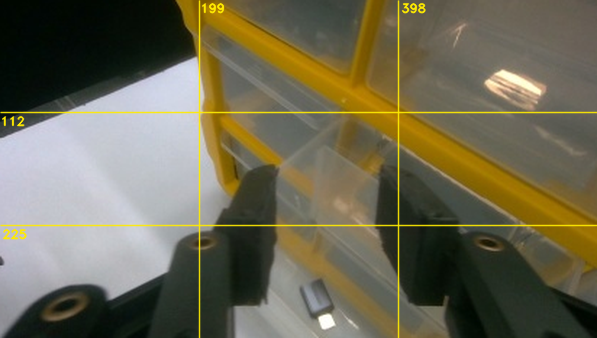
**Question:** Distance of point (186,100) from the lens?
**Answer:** Point (186,100) sits about 18.1 inches away.

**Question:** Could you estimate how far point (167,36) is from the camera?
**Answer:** The camera is 20.9 inches from point (167,36).

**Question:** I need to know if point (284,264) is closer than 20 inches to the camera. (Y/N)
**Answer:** Y

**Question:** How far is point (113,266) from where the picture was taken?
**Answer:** Around 12.0 inches.

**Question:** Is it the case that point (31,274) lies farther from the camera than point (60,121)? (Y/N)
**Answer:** N

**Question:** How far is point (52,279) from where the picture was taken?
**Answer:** 11.5 inches, roughly.

